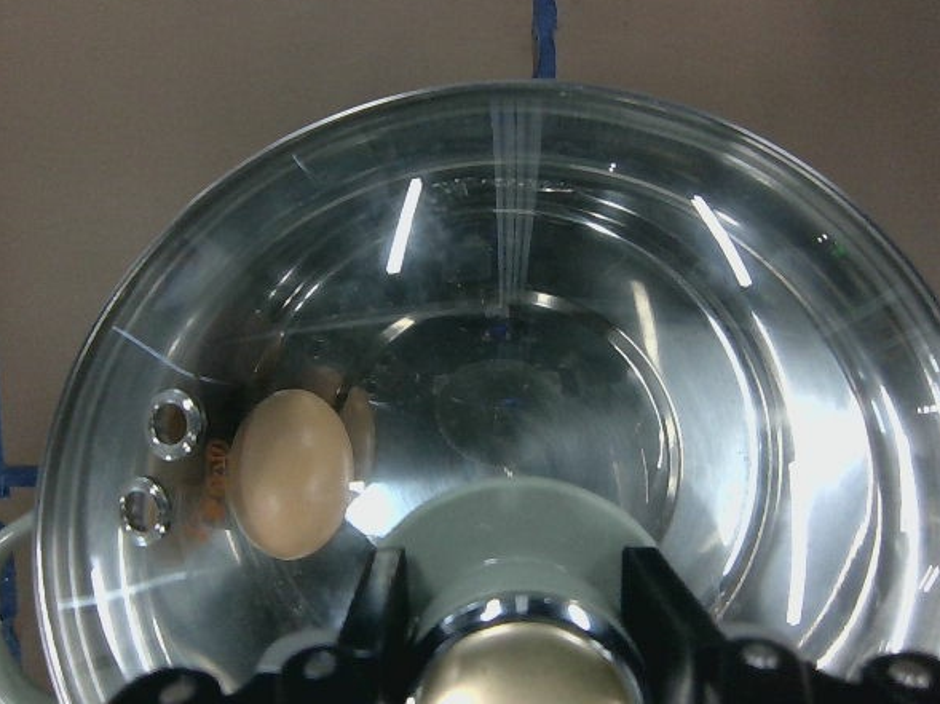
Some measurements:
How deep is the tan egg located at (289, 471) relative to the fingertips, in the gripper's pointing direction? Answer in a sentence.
The gripper's remaining advance to be level with the tan egg located at (289, 471) is 91 millimeters.
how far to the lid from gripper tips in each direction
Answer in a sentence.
The gripper-frame move from the fingertips to the lid is 39 millimeters right, 56 millimeters up and 125 millimeters forward.
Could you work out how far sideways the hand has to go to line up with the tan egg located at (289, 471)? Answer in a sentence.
With respect to the gripper tips, the lateral displacement of the tan egg located at (289, 471) is 69 millimeters left.
